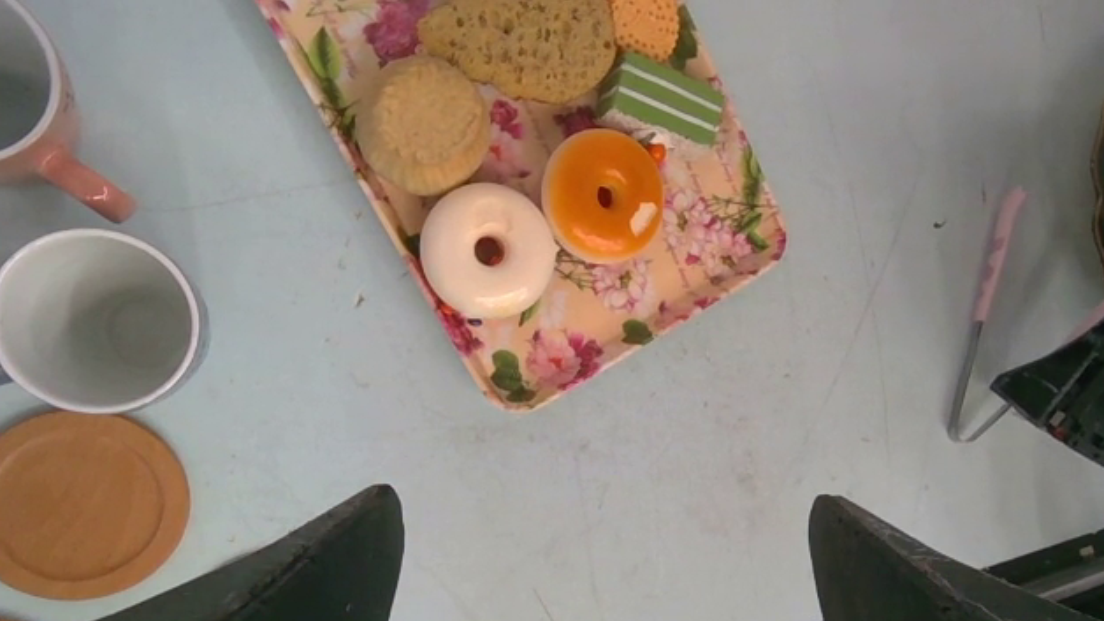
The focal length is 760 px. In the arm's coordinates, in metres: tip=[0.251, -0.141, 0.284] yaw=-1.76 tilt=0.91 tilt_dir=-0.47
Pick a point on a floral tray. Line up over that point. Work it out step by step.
Floral tray: pixel (609, 305)
Going straight down, the gripper lands at: (432, 444)
Error right in the image ≈ 0.100 m
Error up in the image ≈ 0.079 m
Image right, in the arm's axes = (cos(yaw), sin(yaw)) = (cos(-1.76), sin(-1.76)) = (-0.188, -0.982)
Image up, in the arm's axes = (-sin(yaw), cos(yaw)) = (0.982, -0.188)
Move = error right * image right + error up * image up = 0.100 * (-0.188, -0.982) + 0.079 * (0.982, -0.188) = (0.059, -0.113) m
Goal = tip + move = (0.251, -0.141) + (0.059, -0.113) = (0.310, -0.254) m
Distance to move = sqrt(0.059^2 + (-0.113)^2) = 0.127 m
Lined up before the move (within 0.02 m)? 0.127 >= 0.02, so no
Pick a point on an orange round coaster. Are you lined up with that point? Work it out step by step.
Orange round coaster: pixel (76, 502)
Going straight down, the gripper lands at: (432, 444)
Error right in the image ≈ -0.164 m
Error up in the image ≈ -0.024 m
Image right, in the arm's axes = (cos(yaw), sin(yaw)) = (cos(-1.76), sin(-1.76)) = (-0.188, -0.982)
Image up, in the arm's axes = (-sin(yaw), cos(yaw)) = (0.982, -0.188)
Move = error right * image right + error up * image up = -0.164 * (-0.188, -0.982) + (-0.024) * (0.982, -0.188) = (0.007, 0.166) m
Goal = tip + move = (0.251, -0.141) + (0.007, 0.166) = (0.258, 0.025) m
Distance to move = sqrt(0.007^2 + 0.166^2) = 0.166 m
Lined up (within 0.02 m)? 0.166 >= 0.02, so no
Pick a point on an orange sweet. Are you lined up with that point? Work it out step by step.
Orange sweet: pixel (603, 182)
Going straight down, the gripper lands at: (432, 444)
Error right in the image ≈ 0.084 m
Error up in the image ≈ 0.139 m
Image right, in the arm's axes = (cos(yaw), sin(yaw)) = (cos(-1.76), sin(-1.76)) = (-0.188, -0.982)
Image up, in the arm's axes = (-sin(yaw), cos(yaw)) = (0.982, -0.188)
Move = error right * image right + error up * image up = 0.084 * (-0.188, -0.982) + 0.139 * (0.982, -0.188) = (0.121, -0.109) m
Goal = tip + move = (0.251, -0.141) + (0.121, -0.109) = (0.372, -0.250) m
Distance to move = sqrt(0.121^2 + (-0.109)^2) = 0.163 m
Lined up (within 0.02 m)? 0.163 >= 0.02, so no
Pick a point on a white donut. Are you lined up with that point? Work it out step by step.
White donut: pixel (484, 224)
Going straight down, the gripper lands at: (432, 444)
Error right in the image ≈ 0.021 m
Error up in the image ≈ 0.112 m
Image right, in the arm's axes = (cos(yaw), sin(yaw)) = (cos(-1.76), sin(-1.76)) = (-0.188, -0.982)
Image up, in the arm's axes = (-sin(yaw), cos(yaw)) = (0.982, -0.188)
Move = error right * image right + error up * image up = 0.021 * (-0.188, -0.982) + 0.112 * (0.982, -0.188) = (0.106, -0.042) m
Goal = tip + move = (0.251, -0.141) + (0.106, -0.042) = (0.357, -0.183) m
Distance to move = sqrt(0.106^2 + (-0.042)^2) = 0.114 m
Lined up (within 0.02 m)? 0.114 >= 0.02, so no
